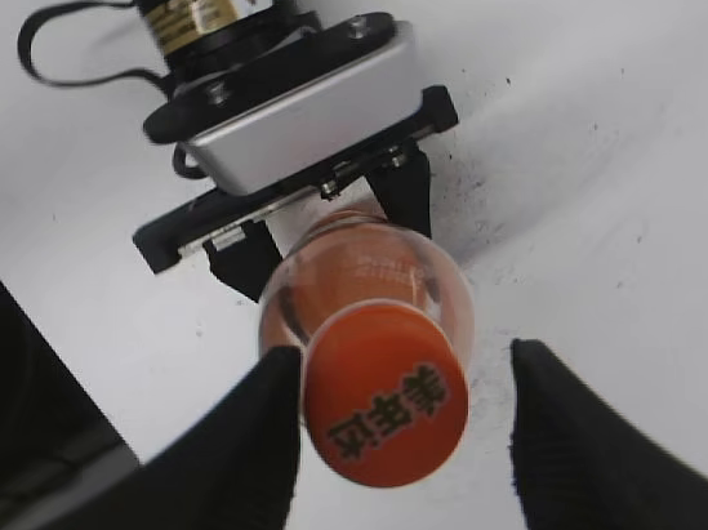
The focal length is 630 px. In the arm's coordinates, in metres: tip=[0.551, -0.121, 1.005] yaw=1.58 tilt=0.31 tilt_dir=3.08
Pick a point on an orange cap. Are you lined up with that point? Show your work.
Orange cap: at (384, 395)
Spot straight below the gripper: (409, 393)
Gap right in the picture ≈ -0.005 m
Gap up in the picture ≈ 0.004 m
Picture right, in the arm's axes = (cos(yaw), sin(yaw)) = (cos(1.58), sin(1.58)) = (-0.009, 1.000)
Picture up, in the arm's axes = (-sin(yaw), cos(yaw)) = (-1.000, -0.009)
Move = gap right × picture right + gap up × picture up = -0.005 × (-0.009, 1.000) + 0.004 × (-1.000, -0.009) = (-0.004, -0.005) m
Target = tip + move = (0.551, -0.121) + (-0.004, -0.005) = (0.547, -0.126) m
Distance to move = √((-0.004)² + (-0.005)²) = 0.006 m
Lined up (within 0.02 m)? 0.006 < 0.02, so yes
